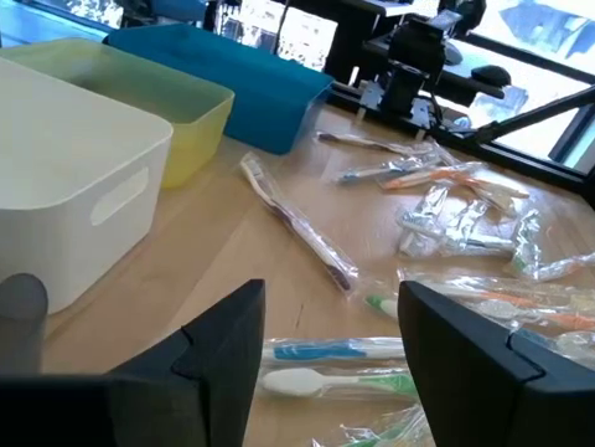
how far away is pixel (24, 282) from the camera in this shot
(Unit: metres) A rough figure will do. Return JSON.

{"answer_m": 0.21}

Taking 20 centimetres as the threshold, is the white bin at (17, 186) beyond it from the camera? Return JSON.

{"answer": true}

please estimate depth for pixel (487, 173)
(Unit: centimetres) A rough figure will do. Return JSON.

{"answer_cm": 64}

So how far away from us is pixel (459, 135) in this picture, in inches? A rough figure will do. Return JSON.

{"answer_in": 27}

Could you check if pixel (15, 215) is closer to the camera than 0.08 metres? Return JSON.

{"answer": false}

